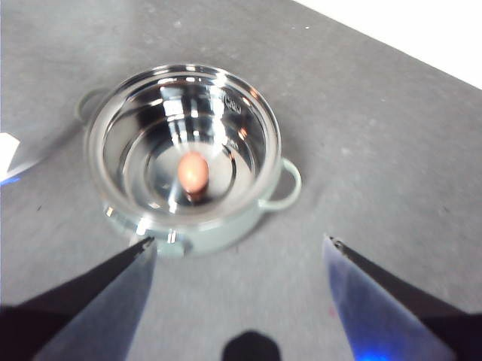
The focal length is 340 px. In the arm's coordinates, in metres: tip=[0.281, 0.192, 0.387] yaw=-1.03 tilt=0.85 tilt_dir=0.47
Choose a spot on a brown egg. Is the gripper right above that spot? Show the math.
Brown egg: pixel (193, 172)
Spot straight below the gripper: (219, 323)
Gap right in the image ≈ -0.047 m
Gap up in the image ≈ 0.178 m
Image right, in the arm's axes = (cos(yaw), sin(yaw)) = (cos(-1.03), sin(-1.03)) = (0.515, -0.857)
Image up, in the arm's axes = (-sin(yaw), cos(yaw)) = (0.857, 0.515)
Move = gap right * image right + gap up * image up = -0.047 * (0.515, -0.857) + 0.178 * (0.857, 0.515) = (0.128, 0.132) m
New position = tip + move = (0.281, 0.192) + (0.128, 0.132) = (0.409, 0.324) m
Length of the move = sqrt(0.128^2 + 0.132^2) = 0.184 m
Lined up (within 0.02 m)? 0.184 >= 0.02, so no
